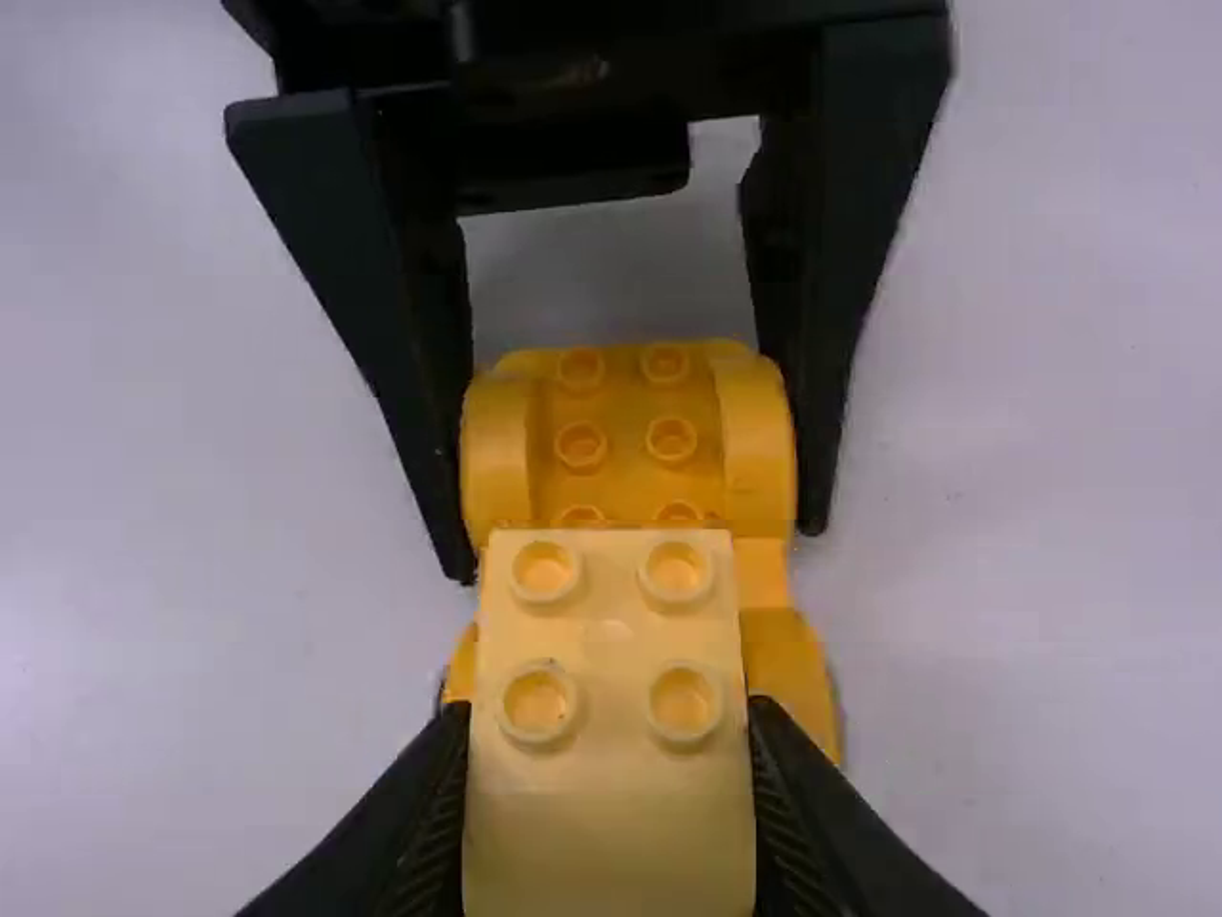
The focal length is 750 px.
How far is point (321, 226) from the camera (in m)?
0.10
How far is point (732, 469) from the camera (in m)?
0.12
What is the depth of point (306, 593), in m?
0.15
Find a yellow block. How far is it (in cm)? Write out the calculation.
Position in the image: (608, 772)
Edge pixels: (472, 723), (745, 723)
Apparent size = 745 - 472 = 273 px
Real size: about 3.1 cm
Distance = focal length * real size / apparent size = 750 * 3.1 / 273 = 8.5 cm
